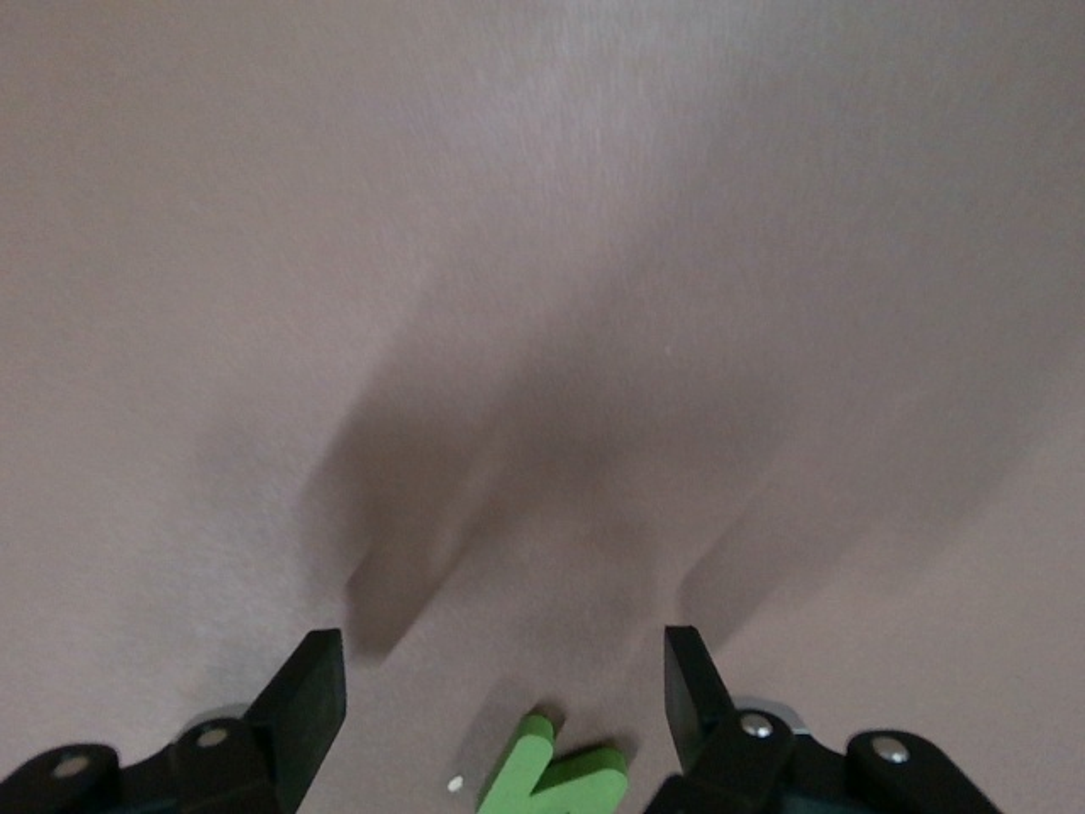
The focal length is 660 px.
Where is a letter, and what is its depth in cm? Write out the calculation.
Position in the image: (555, 774)
Edges: (499, 763), (626, 763)
Span in pixels = 626 - 499 = 127 px
Actual span ≈ 3.2 cm
Depth = focal length * actual span / span in pixels = 660 * 3.2 / 127 = 16.6 cm
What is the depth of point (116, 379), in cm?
14.9
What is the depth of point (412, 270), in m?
0.144
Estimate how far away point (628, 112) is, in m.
0.137
